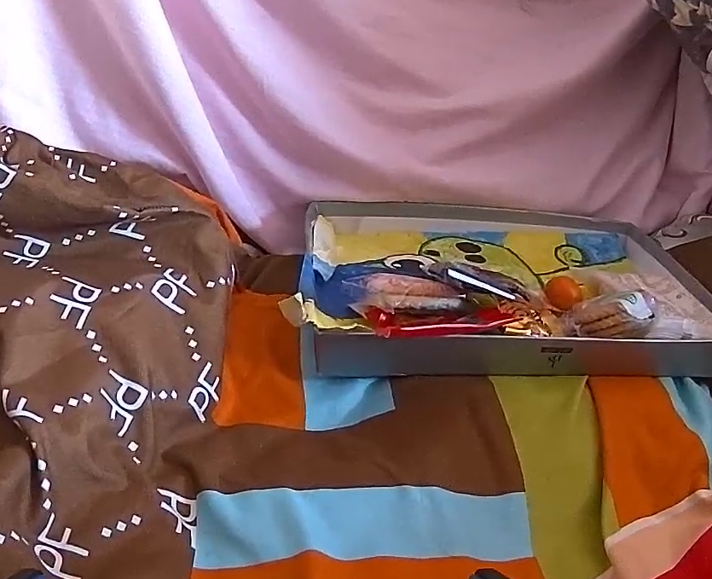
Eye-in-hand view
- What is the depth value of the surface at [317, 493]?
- 0.331 meters
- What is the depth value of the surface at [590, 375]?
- 0.438 meters
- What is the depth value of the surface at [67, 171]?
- 0.452 meters
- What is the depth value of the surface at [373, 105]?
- 0.622 meters
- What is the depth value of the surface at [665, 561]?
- 0.322 meters
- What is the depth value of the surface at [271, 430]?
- 0.394 meters
